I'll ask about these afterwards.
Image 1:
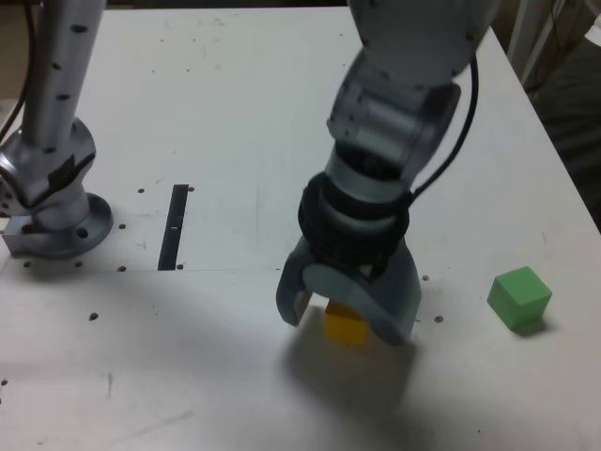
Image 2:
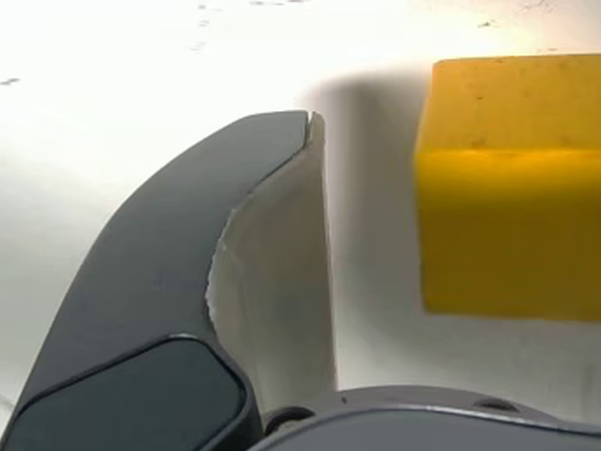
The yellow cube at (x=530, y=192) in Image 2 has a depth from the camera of 10.5 centimetres.
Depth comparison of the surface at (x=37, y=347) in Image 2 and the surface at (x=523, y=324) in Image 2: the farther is the surface at (x=37, y=347) in Image 2.
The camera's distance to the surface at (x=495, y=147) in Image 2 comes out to 10.7 centimetres.
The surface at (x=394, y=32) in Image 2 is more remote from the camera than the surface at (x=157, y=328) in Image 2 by 7.2 centimetres.
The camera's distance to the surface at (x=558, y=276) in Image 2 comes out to 11.1 centimetres.
